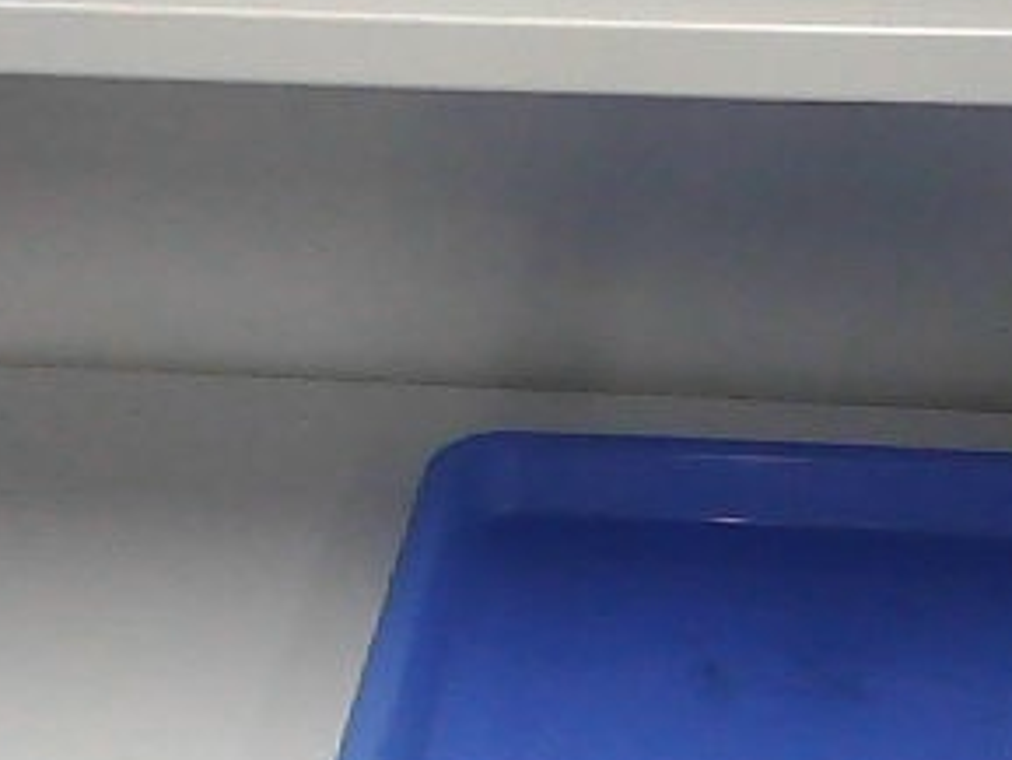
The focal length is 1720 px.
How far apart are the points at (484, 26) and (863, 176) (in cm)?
41.5
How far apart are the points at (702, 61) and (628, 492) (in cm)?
33.7
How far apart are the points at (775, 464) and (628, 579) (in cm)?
8.9
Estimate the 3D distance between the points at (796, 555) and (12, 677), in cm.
32.0
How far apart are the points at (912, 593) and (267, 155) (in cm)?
38.2
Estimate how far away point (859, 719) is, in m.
0.63
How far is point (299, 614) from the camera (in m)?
0.69
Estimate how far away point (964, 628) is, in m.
0.68
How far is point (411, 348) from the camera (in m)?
0.90
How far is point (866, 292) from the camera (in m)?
0.85
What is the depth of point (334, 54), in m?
0.45
